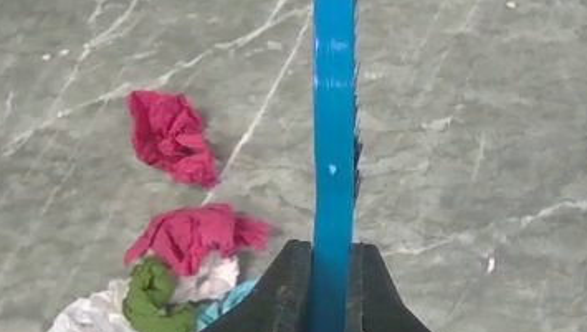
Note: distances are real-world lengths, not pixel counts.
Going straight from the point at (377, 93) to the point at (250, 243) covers 11.2 cm.
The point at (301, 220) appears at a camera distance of 40.1 cm.
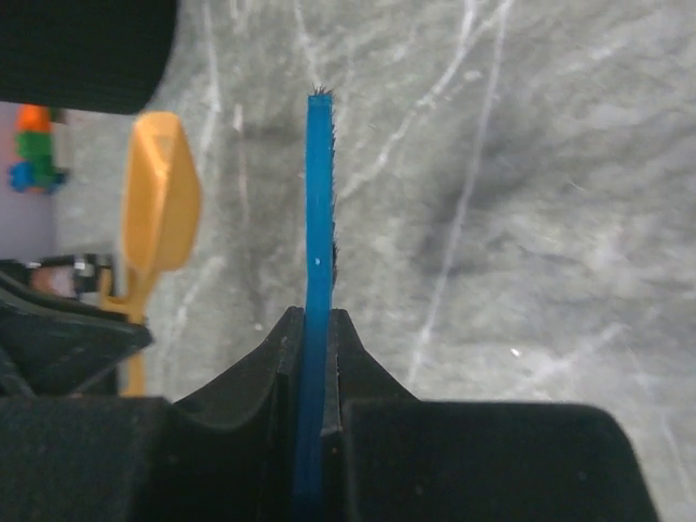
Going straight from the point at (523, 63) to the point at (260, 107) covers 20.1 cm.
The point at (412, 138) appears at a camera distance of 26.0 cm.
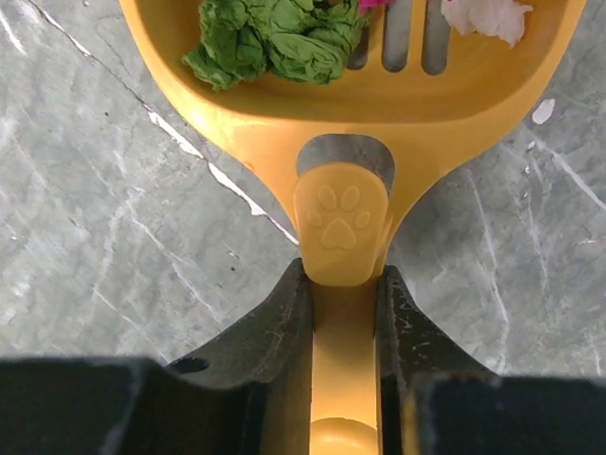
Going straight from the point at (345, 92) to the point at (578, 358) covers 12.8 cm.
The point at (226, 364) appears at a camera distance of 8.0 cm.
